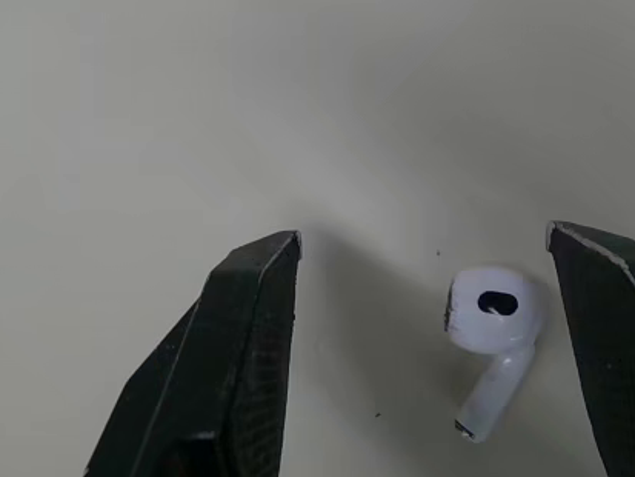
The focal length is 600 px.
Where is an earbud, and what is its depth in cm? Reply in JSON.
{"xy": [492, 316], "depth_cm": 9.9}
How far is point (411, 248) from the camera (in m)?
0.107
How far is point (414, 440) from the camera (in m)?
0.103
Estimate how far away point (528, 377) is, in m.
0.101
